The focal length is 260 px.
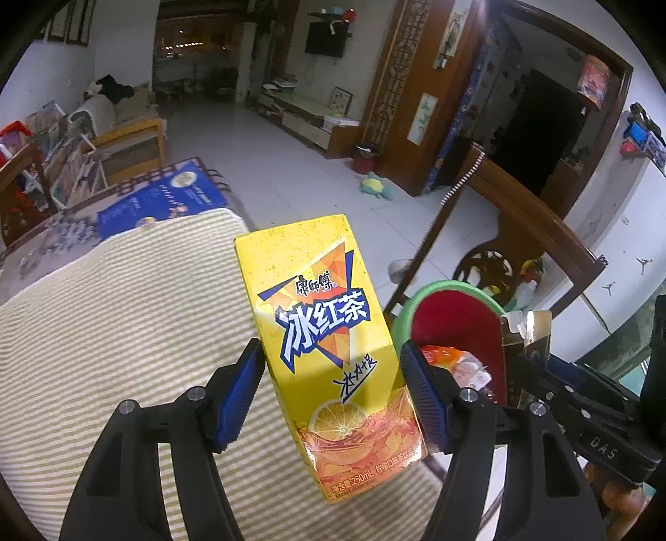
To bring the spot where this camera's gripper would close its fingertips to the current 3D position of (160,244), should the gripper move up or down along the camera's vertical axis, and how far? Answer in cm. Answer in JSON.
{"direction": "up", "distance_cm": 9.1}

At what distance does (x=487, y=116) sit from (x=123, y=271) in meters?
3.132

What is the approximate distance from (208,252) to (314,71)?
3218mm

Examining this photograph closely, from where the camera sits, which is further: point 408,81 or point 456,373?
point 408,81

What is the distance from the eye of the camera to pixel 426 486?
19.7cm

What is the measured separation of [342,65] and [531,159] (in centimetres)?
271.7

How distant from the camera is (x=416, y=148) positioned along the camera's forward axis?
6.294 feet

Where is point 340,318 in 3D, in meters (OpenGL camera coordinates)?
(0.003, -0.016, -0.105)

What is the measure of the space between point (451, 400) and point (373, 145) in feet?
8.263

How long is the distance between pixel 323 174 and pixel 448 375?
222.8cm

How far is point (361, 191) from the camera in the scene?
2.024 m

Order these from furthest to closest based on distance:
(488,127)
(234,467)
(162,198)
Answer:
(488,127) > (162,198) > (234,467)

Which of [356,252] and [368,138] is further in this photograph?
[368,138]

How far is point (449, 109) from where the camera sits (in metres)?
1.572

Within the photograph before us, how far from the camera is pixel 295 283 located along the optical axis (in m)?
0.104

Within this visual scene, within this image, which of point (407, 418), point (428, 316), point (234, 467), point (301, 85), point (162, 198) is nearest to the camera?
point (407, 418)

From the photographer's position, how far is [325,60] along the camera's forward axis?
2.156 m

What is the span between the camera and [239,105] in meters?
3.297

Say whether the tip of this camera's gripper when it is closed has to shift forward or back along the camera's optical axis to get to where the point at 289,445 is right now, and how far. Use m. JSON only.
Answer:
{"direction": "forward", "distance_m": 0.087}

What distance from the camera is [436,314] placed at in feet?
1.205

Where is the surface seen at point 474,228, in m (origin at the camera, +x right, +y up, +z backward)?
(1.335, 0.488, -2.119)

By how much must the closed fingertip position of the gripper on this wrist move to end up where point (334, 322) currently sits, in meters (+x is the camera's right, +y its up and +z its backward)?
(0.001, 0.018, 0.027)

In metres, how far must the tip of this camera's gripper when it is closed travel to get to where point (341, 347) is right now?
0.030

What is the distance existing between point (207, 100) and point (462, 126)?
4238 millimetres

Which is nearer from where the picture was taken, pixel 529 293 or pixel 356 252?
pixel 356 252

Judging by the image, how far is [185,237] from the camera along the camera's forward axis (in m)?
0.353

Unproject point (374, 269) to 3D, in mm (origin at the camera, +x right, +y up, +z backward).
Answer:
(240, 64, -1478)
